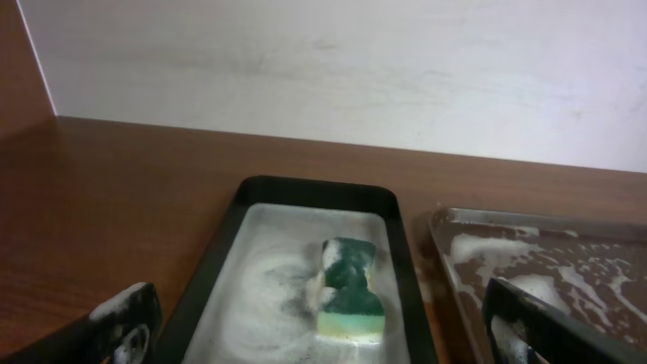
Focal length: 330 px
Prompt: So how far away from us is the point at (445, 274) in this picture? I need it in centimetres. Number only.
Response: 34.0

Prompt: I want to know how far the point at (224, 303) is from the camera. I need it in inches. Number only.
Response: 11.4

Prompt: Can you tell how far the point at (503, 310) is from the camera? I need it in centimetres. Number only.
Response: 8.5

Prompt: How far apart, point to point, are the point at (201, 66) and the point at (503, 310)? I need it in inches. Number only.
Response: 23.6

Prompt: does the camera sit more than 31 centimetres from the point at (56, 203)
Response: yes

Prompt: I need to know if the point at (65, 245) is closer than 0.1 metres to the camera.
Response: no

